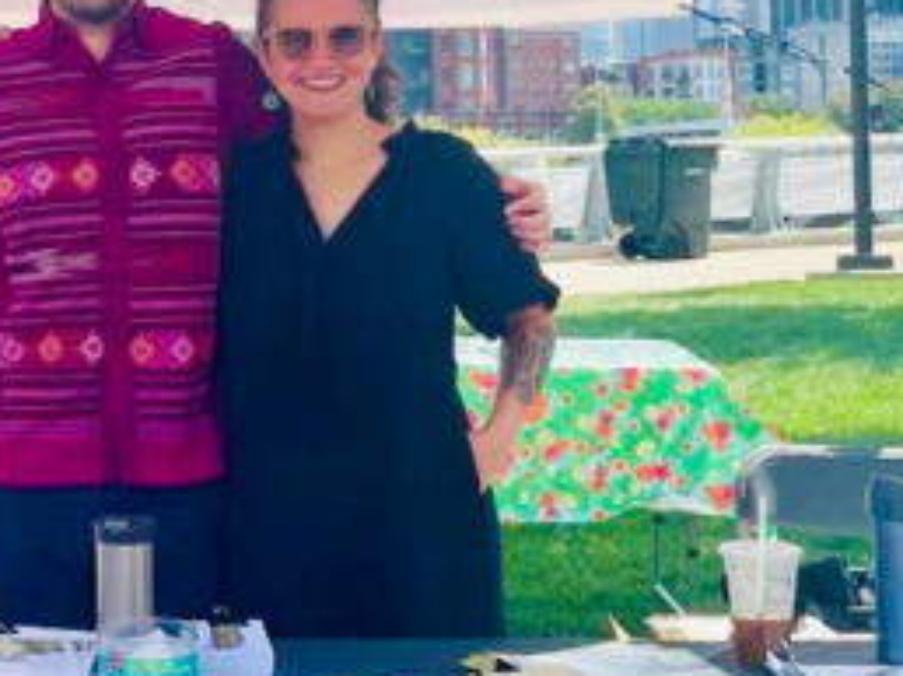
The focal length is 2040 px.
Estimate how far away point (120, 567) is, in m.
2.57
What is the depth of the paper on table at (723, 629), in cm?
270.5
